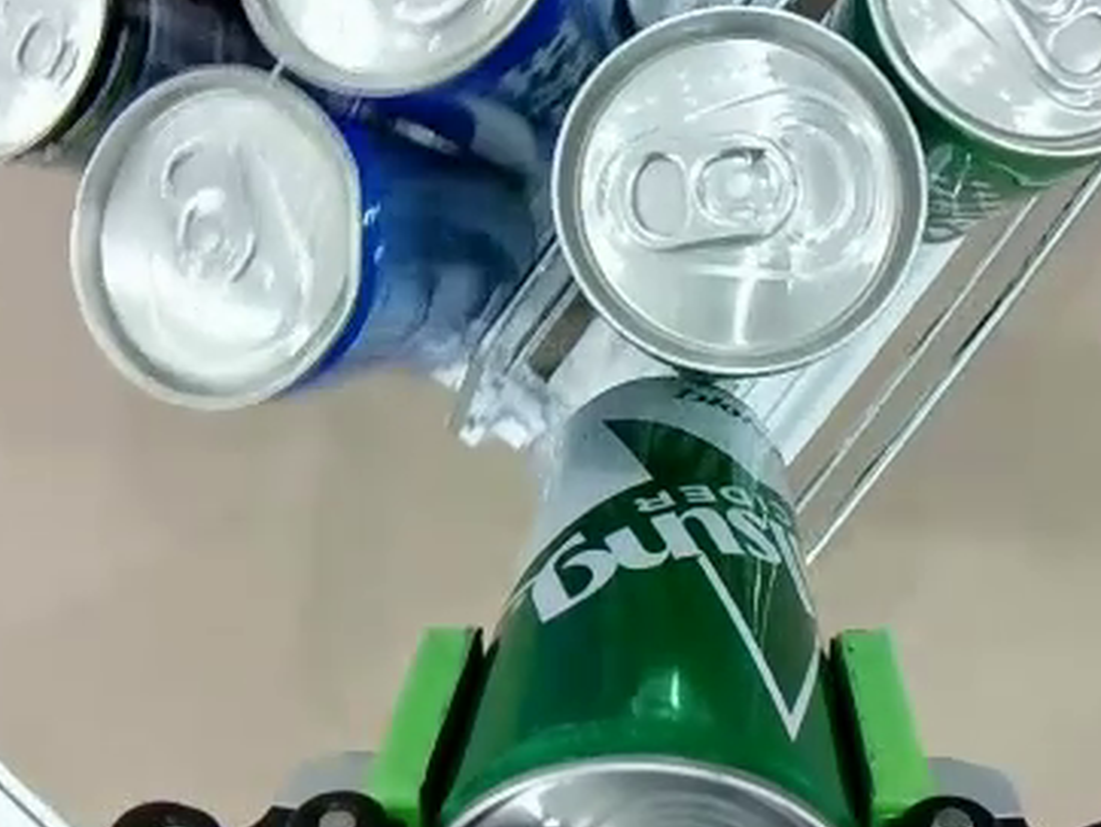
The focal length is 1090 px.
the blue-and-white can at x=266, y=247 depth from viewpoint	0.158 m
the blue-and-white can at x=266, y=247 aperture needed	0.048 m
